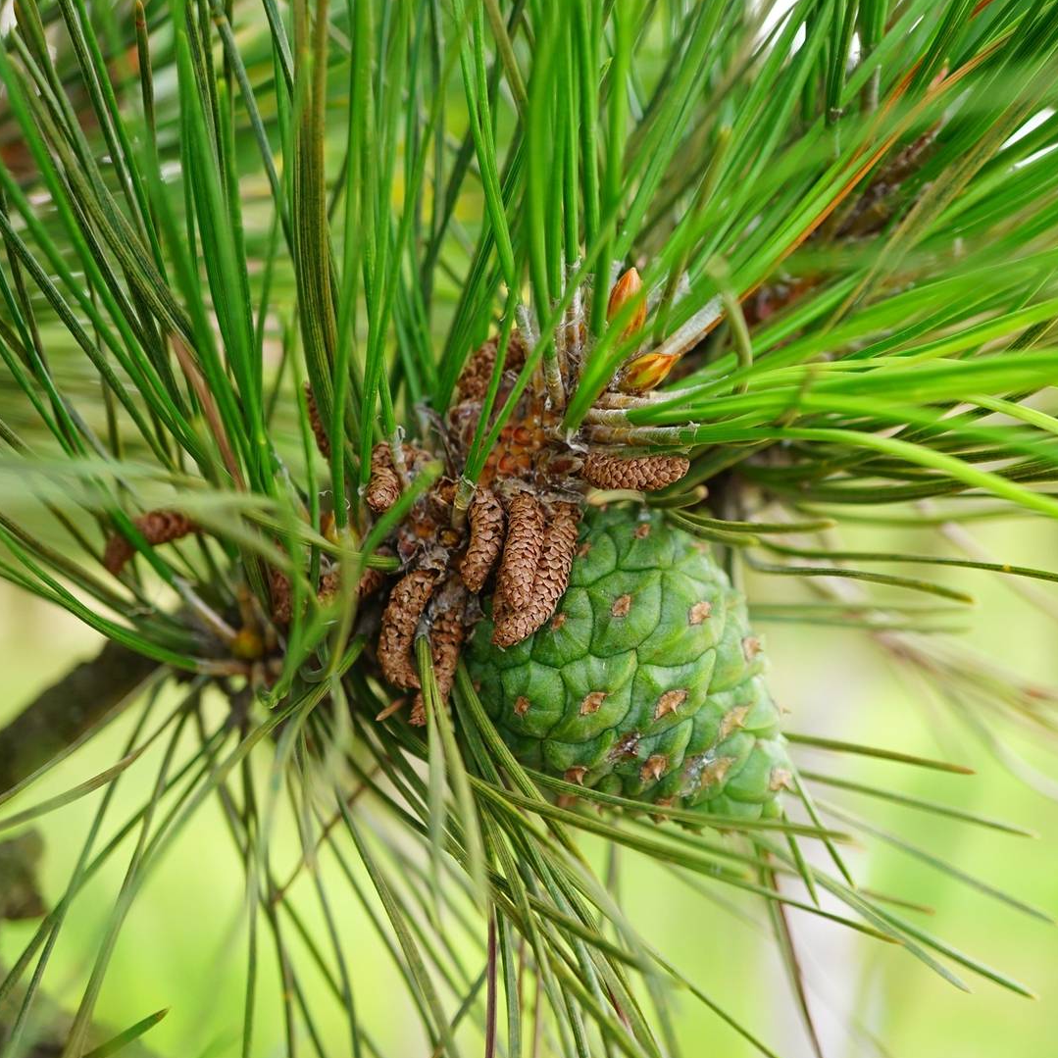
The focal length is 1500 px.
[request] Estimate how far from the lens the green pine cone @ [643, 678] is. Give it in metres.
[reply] Somewhere near 0.247 metres.
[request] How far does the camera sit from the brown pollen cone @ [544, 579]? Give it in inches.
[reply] Its depth is about 9.4 inches.
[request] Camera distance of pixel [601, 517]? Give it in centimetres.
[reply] Somewhere near 26.0 centimetres.
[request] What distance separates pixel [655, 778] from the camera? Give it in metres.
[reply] Estimated at 0.254 metres.
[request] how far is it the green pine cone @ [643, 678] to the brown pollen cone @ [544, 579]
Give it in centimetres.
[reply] I get 2.4 centimetres.
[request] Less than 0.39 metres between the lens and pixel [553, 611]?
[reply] yes
